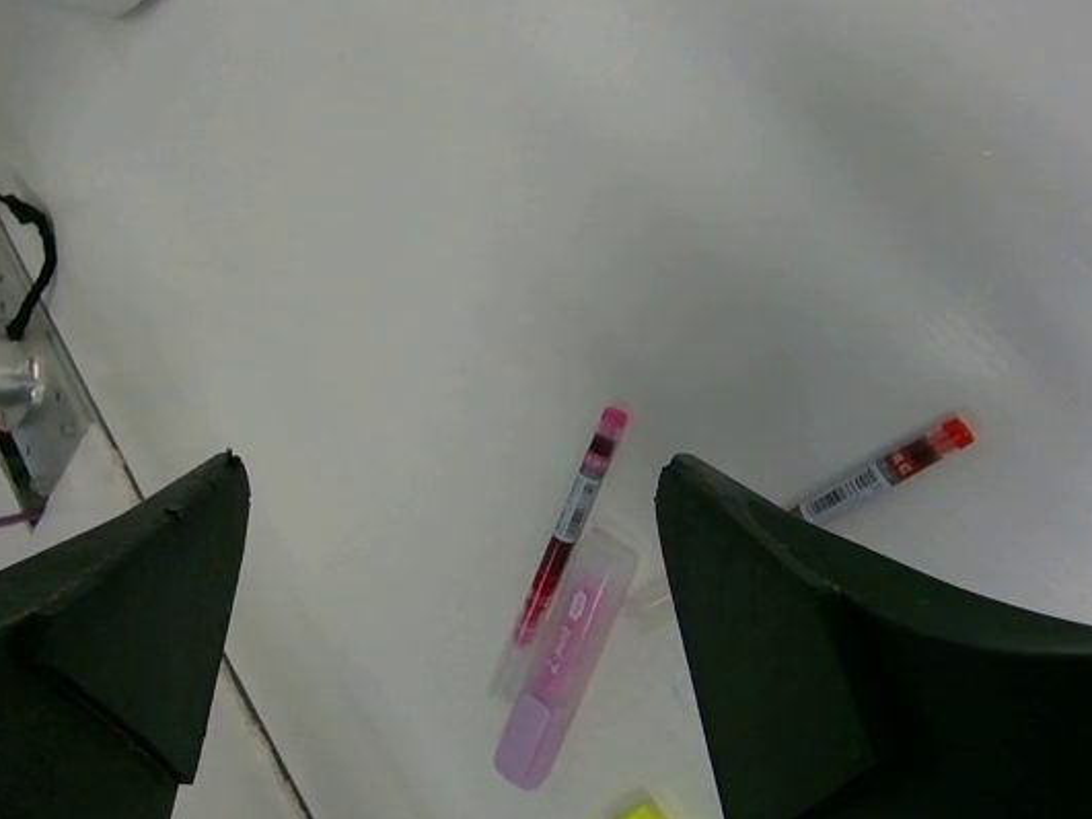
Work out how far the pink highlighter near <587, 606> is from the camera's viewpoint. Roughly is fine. Close to 33 centimetres.
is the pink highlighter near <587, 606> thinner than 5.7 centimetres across Yes
